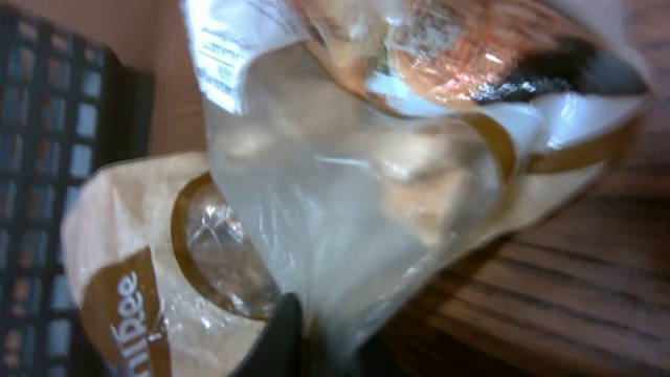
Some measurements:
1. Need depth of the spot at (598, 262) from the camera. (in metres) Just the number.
0.067
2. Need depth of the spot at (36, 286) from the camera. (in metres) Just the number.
0.265
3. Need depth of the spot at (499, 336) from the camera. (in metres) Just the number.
0.080
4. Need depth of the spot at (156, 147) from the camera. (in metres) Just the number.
0.310
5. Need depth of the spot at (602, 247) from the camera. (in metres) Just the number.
0.067
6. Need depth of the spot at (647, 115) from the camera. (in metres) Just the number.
0.064
